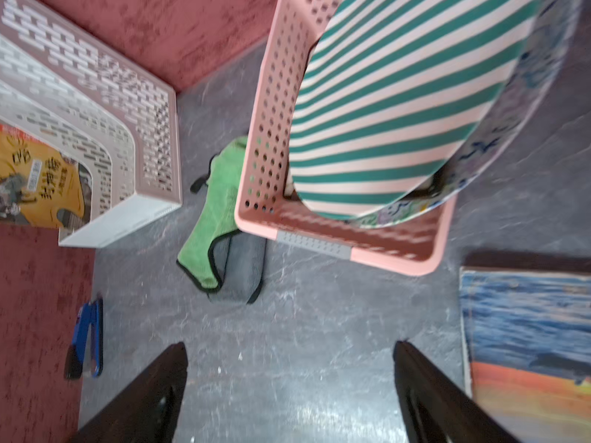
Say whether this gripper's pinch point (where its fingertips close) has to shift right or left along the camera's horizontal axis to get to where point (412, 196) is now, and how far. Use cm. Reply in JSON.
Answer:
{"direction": "right", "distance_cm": 9.4}

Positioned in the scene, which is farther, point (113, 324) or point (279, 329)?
point (113, 324)

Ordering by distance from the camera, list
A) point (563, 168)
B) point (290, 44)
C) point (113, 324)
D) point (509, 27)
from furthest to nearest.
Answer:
point (113, 324) → point (290, 44) → point (563, 168) → point (509, 27)

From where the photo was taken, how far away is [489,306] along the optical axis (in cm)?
22.1

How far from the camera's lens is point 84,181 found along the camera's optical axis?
0.510m

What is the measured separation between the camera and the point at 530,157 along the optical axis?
0.761 ft

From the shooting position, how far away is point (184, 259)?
414 millimetres

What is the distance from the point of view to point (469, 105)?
0.506 feet

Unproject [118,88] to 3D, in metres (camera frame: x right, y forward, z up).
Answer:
(-0.315, 0.424, 0.221)

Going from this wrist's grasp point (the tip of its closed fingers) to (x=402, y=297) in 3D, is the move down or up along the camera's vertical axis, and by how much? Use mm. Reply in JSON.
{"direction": "down", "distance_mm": 26}

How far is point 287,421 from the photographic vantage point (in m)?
0.315

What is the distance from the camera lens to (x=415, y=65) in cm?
19.7

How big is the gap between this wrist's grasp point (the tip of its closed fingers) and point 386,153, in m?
0.168

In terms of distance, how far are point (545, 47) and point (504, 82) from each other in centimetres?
3.7

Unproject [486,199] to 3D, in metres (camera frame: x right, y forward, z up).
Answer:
(0.181, 0.244, 0.020)

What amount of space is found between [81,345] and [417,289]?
0.684m

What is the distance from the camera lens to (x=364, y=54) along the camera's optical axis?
0.825 ft

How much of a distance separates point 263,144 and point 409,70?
174 mm

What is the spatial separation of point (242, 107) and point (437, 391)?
1.469 ft

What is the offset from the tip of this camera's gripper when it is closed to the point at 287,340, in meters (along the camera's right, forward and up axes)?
(-0.009, 0.234, -0.098)

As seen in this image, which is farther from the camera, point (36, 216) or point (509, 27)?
point (36, 216)

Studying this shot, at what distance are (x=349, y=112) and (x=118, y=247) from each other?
1.997 ft

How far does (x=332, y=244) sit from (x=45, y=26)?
51.2cm

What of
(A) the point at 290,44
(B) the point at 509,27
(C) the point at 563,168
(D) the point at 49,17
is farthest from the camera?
(D) the point at 49,17

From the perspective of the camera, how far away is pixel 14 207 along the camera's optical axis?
0.426 m

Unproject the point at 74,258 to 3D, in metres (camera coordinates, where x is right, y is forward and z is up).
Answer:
(-0.604, 0.652, -0.094)

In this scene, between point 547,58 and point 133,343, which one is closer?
point 547,58
